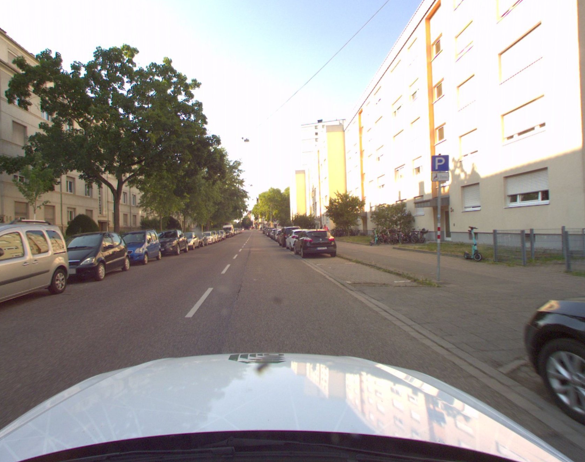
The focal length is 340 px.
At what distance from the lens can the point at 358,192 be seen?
141 ft

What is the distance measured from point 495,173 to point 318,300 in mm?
13666

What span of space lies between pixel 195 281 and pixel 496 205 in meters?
14.6

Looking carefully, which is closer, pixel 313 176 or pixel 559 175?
pixel 559 175

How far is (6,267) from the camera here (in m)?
6.03

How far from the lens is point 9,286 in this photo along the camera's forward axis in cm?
605

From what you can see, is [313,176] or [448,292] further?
[313,176]

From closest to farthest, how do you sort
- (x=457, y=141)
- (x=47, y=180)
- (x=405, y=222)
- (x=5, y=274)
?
1. (x=5, y=274)
2. (x=47, y=180)
3. (x=457, y=141)
4. (x=405, y=222)

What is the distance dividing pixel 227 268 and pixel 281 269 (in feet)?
6.99

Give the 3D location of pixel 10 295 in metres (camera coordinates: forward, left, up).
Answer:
(6.17, 5.68, -1.28)

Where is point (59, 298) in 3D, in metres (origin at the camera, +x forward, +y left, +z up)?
(7.26, 5.41, -1.55)

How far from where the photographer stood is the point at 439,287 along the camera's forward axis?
8.28 metres

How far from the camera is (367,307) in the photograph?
21.5ft

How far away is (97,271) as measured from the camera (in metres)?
9.80

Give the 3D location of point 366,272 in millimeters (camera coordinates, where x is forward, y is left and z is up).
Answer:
(11458, -2339, -1353)

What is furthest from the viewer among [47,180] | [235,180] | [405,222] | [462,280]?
[235,180]

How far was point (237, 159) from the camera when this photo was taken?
70.7 m

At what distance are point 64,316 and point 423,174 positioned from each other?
2358 cm

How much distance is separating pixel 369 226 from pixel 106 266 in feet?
105

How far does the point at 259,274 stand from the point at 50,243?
20.7ft

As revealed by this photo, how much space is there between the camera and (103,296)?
743 cm

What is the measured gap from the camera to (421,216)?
997 inches

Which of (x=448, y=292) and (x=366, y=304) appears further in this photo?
(x=448, y=292)
